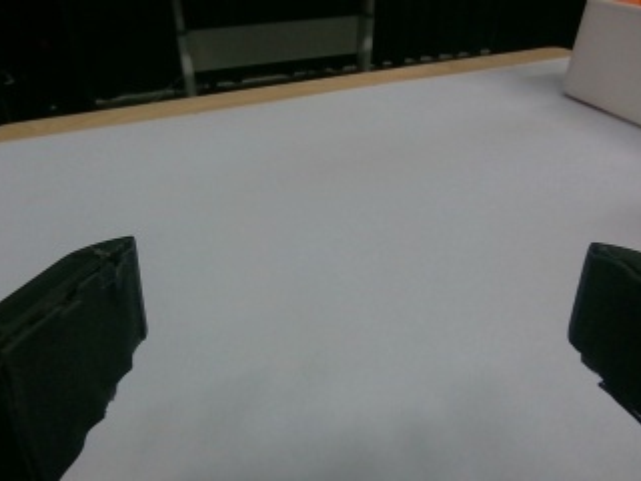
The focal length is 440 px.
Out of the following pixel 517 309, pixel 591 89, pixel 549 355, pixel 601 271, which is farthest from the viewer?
pixel 591 89

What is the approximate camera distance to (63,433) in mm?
66

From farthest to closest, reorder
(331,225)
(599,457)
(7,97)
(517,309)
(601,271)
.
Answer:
(7,97)
(331,225)
(517,309)
(599,457)
(601,271)

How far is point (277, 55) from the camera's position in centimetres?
171.6

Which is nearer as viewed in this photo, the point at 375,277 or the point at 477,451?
the point at 477,451

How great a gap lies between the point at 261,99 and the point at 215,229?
268mm

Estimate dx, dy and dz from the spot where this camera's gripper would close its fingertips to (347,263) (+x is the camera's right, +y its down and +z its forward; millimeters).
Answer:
(6, 7, 136)

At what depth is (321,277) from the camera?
9.43 inches

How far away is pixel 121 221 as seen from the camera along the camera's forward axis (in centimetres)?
27.3

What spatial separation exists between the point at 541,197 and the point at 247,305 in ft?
0.734

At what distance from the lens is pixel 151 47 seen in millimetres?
1855

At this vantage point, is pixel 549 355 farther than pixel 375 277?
No

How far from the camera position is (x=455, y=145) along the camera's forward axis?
37.0cm

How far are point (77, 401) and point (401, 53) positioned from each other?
8.527 feet

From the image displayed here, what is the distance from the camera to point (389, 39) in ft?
7.597

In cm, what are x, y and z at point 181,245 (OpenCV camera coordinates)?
(-8.3, 0.3, 25.7)

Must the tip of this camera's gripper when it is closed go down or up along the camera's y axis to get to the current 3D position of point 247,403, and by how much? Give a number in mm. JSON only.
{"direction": "down", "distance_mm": 61}

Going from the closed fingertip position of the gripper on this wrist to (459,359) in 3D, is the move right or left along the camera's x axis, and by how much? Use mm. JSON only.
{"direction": "right", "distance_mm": 55}

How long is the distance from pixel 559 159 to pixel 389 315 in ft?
0.772

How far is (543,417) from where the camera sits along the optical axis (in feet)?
0.588

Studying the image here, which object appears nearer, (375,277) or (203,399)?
(203,399)

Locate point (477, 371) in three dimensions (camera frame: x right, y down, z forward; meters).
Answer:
(0.071, 0.059, 0.195)

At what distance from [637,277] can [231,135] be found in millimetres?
342

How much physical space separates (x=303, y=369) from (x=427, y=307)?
0.243 ft

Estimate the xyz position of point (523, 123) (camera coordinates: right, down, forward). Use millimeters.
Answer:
(191, -110, 408)

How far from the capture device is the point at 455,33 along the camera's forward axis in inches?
95.05

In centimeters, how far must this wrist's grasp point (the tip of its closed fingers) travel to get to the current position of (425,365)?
10.5
